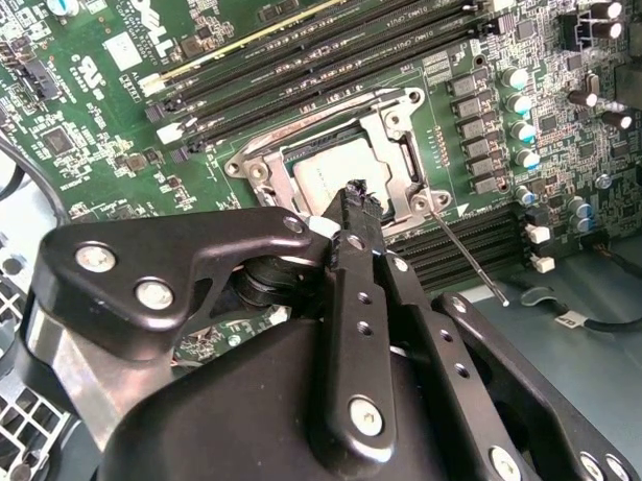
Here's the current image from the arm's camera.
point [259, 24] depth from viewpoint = 177mm
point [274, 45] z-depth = 178mm
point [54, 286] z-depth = 67mm
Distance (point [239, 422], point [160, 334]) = 20mm
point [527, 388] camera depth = 95mm
